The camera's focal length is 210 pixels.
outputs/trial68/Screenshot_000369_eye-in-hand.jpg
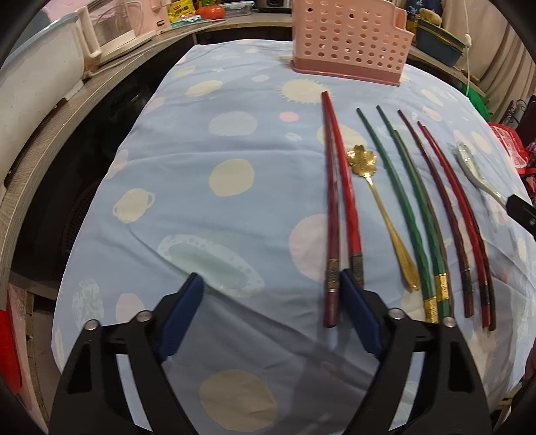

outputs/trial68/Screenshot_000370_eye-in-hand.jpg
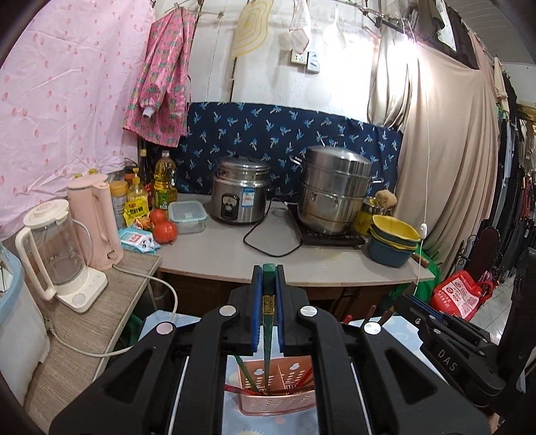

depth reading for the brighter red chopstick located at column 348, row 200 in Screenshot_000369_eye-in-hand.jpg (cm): 13.8
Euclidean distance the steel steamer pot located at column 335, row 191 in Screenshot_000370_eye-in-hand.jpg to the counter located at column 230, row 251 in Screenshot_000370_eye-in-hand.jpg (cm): 42.4
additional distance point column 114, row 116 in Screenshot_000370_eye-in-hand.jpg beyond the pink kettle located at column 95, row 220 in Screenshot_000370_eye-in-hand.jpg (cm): 25.8
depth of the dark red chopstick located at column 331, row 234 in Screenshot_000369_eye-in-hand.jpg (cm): 12.8
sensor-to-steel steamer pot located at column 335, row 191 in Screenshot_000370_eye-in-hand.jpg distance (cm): 71.2
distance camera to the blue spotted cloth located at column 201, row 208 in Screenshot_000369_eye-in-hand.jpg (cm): 14.2
